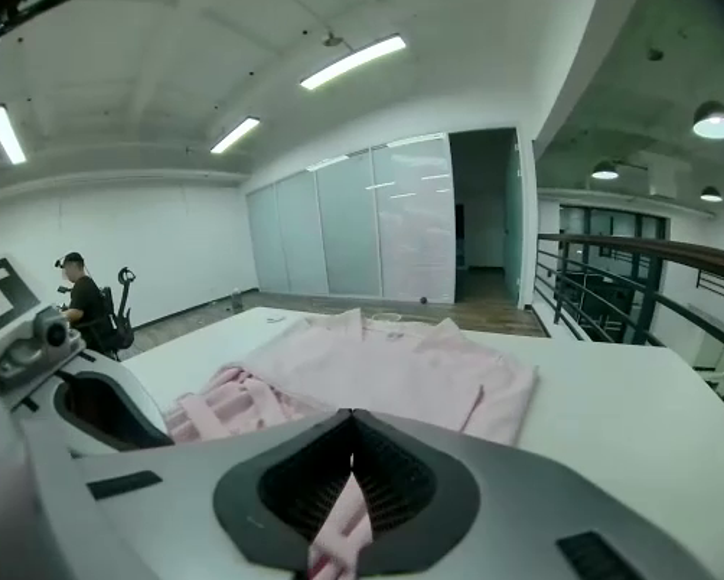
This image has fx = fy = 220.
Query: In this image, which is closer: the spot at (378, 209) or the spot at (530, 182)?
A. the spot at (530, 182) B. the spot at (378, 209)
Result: A
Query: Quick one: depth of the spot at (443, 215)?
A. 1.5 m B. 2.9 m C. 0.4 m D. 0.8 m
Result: B
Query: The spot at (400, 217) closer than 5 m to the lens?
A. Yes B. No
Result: A
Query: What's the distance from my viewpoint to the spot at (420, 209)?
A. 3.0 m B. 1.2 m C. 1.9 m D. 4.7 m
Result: A
